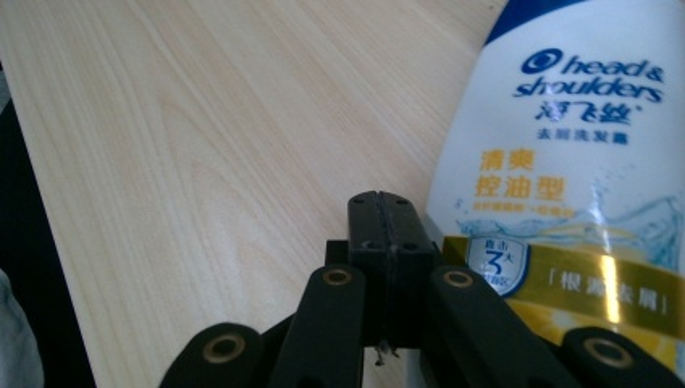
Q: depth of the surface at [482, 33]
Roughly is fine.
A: roughly 14cm
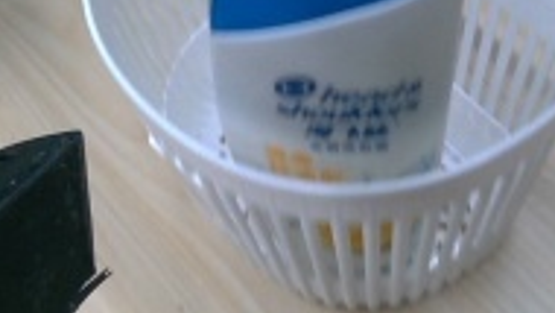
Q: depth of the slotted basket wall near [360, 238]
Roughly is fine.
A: roughly 18cm
